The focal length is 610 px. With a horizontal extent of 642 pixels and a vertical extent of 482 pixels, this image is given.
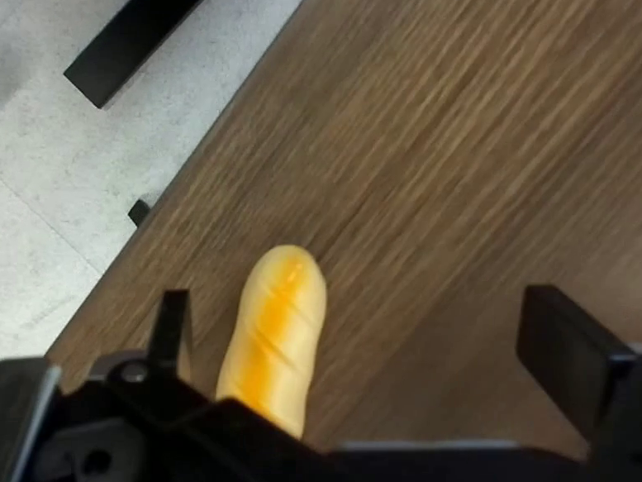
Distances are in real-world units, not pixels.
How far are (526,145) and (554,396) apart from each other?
11.4cm

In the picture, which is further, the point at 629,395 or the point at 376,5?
the point at 376,5

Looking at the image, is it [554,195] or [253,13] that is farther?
[253,13]

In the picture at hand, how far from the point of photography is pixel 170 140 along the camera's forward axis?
858 mm

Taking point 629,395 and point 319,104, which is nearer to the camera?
point 629,395

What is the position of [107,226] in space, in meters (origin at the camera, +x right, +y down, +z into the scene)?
(-0.316, -0.022, 0.869)

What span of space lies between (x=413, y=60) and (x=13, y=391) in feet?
0.59

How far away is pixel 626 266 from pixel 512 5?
0.11 m

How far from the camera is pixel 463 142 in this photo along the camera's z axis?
0.766 feet

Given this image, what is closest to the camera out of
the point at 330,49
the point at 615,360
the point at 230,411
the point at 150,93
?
the point at 230,411

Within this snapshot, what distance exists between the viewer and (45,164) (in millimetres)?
842

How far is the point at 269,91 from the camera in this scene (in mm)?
220

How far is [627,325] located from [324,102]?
14.8cm

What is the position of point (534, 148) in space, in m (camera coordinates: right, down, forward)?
(0.079, -0.035, 0.237)

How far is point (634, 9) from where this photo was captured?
23.4 centimetres

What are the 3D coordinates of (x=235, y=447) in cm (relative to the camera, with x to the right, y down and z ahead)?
(-1.2, 3.0, 8.6)

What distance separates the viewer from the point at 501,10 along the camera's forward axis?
0.23 metres

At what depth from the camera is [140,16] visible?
796 mm

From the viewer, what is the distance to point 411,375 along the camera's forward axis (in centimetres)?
24.6

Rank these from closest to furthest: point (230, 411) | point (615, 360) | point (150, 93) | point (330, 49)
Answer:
point (230, 411) < point (615, 360) < point (330, 49) < point (150, 93)

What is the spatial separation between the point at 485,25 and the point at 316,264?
0.350ft

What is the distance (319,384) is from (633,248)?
0.434 ft

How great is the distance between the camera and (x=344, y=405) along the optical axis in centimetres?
24.5
